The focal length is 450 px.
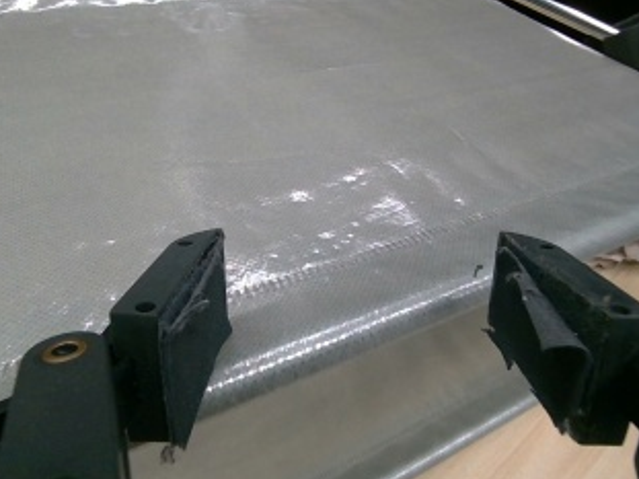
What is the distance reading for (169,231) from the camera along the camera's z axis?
19.6 centimetres

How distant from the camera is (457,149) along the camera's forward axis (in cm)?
25.3

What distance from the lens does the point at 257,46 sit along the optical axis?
0.341m

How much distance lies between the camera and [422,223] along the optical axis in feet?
0.677

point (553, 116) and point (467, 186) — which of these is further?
point (553, 116)

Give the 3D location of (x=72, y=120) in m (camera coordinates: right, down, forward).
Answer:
(-0.141, -0.068, 0.255)

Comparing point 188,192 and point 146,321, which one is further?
point 188,192

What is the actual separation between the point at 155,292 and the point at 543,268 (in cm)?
7.4

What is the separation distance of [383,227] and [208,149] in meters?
0.107

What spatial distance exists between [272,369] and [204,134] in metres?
0.178

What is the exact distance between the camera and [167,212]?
205 mm

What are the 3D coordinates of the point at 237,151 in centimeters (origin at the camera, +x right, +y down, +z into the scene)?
(-4.5, -4.8, 24.3)

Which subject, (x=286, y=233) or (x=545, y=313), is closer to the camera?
(x=545, y=313)

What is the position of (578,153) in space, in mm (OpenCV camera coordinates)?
(148, -49, 252)

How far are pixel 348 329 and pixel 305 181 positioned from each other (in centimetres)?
11.5

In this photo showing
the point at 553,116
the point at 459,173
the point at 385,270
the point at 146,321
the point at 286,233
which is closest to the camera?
the point at 146,321

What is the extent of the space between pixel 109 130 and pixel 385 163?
0.505 feet

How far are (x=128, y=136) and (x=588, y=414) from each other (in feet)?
0.799

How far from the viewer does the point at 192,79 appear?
0.975 ft

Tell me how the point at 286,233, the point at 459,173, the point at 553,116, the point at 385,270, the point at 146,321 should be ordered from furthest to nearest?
the point at 553,116 > the point at 459,173 > the point at 286,233 > the point at 385,270 > the point at 146,321

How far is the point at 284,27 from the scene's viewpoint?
1.216 feet

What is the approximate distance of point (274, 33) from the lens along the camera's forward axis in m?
0.360

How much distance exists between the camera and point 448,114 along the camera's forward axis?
0.282m
